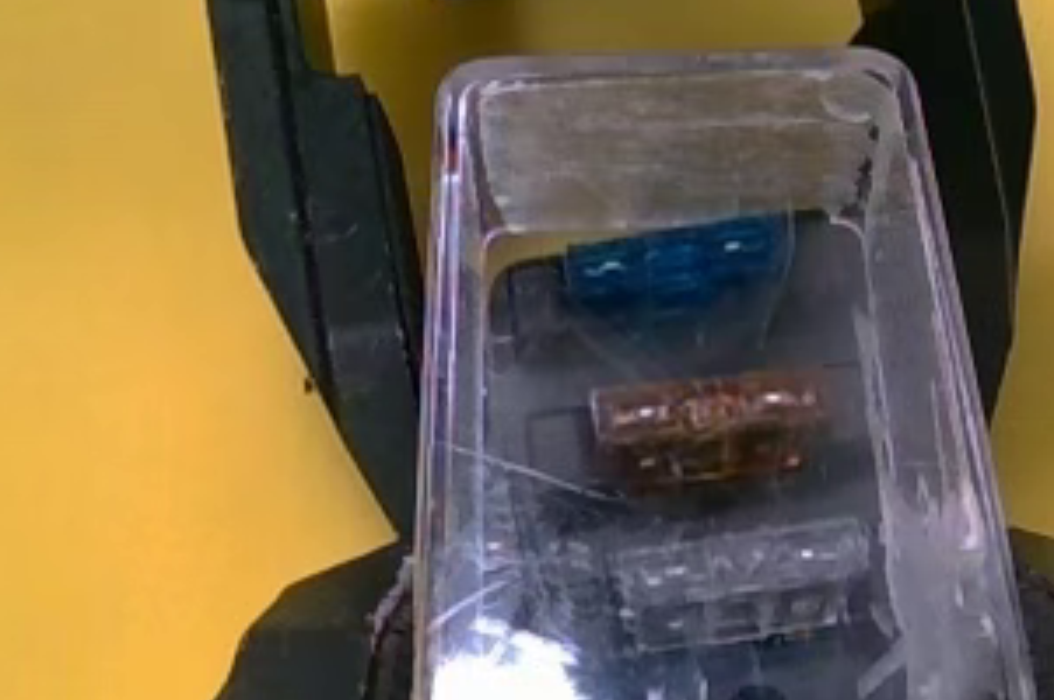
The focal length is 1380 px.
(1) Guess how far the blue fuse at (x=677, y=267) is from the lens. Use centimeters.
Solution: roughly 11.0 cm
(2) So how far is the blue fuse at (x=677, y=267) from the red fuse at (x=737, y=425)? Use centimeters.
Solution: roughly 1.5 cm
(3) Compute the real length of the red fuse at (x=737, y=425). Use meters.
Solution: roughly 0.018 m
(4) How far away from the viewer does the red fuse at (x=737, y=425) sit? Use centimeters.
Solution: roughly 10.4 cm
